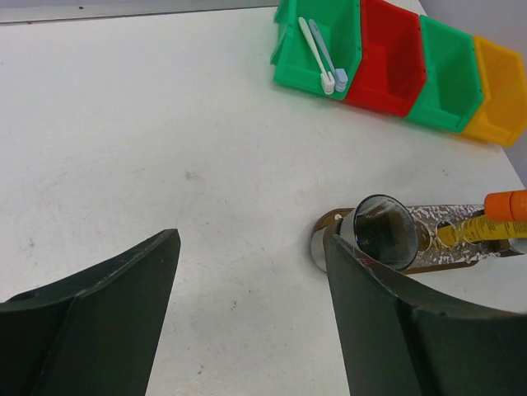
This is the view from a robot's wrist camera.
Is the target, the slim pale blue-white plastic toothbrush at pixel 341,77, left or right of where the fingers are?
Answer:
Hmm, right.
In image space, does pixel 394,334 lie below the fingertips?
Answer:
Yes.
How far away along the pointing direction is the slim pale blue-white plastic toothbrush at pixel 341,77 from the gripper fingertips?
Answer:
35.9 centimetres.
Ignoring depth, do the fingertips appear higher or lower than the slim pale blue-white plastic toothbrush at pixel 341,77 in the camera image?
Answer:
The fingertips are lower in the camera image.
